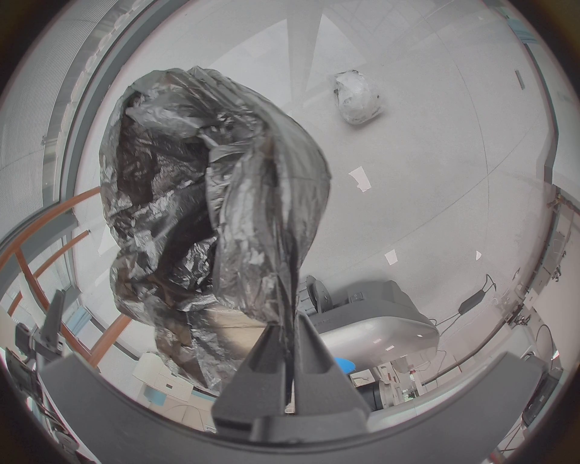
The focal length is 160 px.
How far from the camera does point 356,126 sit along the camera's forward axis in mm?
272

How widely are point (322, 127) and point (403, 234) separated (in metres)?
0.339

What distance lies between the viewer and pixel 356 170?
0.312 metres

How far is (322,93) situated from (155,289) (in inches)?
16.42

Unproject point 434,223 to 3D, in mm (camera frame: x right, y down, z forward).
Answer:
(422, -26, 357)

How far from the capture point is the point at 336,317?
0.921ft

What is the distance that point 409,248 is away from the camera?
0.390 meters

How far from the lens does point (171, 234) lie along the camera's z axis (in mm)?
142

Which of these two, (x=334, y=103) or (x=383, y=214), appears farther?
(x=383, y=214)

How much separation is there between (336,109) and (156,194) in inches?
13.42

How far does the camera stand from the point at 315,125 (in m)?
0.275

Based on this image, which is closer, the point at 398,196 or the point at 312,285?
the point at 398,196

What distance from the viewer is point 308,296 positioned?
1.210 ft

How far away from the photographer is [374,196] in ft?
1.094

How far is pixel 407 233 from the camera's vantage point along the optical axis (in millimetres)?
371

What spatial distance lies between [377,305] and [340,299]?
0.643ft

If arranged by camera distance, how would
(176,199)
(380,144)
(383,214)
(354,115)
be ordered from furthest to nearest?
1. (383,214)
2. (380,144)
3. (354,115)
4. (176,199)

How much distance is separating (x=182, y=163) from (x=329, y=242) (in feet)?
1.106

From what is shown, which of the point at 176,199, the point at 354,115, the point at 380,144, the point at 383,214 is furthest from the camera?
the point at 383,214

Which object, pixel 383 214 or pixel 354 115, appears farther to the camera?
pixel 383 214

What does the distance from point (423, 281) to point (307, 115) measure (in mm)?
636

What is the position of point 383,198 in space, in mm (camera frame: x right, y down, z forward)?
(222, -81, 334)

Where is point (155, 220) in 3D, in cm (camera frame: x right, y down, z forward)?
(-15.0, -1.3, 14.3)
